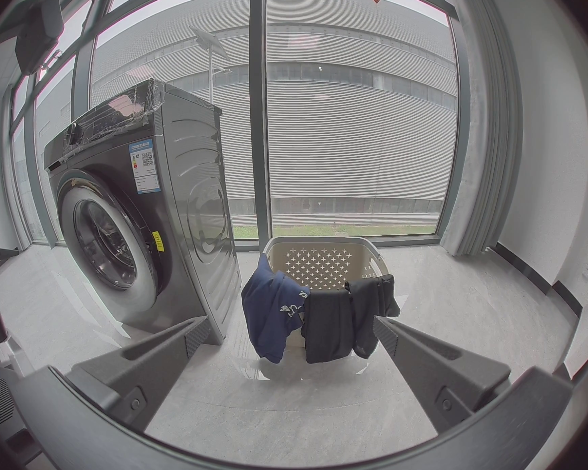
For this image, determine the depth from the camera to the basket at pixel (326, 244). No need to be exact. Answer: 67 cm
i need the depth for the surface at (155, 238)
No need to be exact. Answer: 36 cm
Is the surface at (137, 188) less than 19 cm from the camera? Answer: No
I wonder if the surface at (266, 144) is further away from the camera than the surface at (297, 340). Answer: Yes
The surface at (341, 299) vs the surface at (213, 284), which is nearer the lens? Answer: The surface at (341, 299)
